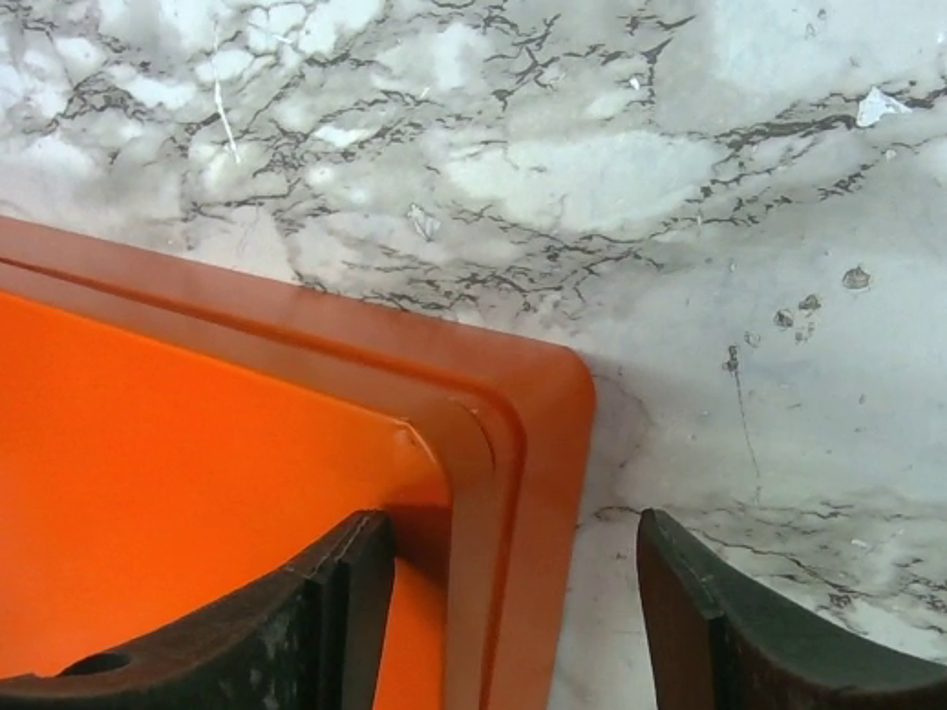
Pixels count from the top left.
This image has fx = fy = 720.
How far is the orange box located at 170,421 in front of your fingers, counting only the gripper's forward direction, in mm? 28
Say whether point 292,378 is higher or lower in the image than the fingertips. higher
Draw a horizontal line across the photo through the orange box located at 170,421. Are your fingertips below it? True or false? true
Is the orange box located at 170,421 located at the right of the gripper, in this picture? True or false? false
